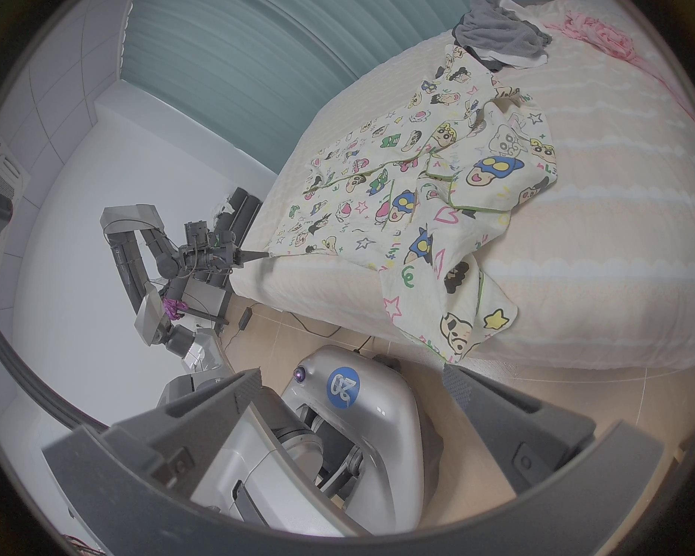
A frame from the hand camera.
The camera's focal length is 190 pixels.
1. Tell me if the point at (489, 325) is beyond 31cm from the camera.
nope
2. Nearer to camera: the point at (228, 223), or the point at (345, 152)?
the point at (345, 152)
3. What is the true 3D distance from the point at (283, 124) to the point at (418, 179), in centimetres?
213.6cm
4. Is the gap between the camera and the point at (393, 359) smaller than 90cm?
yep
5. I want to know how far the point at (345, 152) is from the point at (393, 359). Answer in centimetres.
60.7cm
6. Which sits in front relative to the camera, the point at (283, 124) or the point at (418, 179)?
the point at (418, 179)
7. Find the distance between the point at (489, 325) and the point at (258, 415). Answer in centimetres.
28.9cm
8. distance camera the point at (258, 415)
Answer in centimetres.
21.3cm
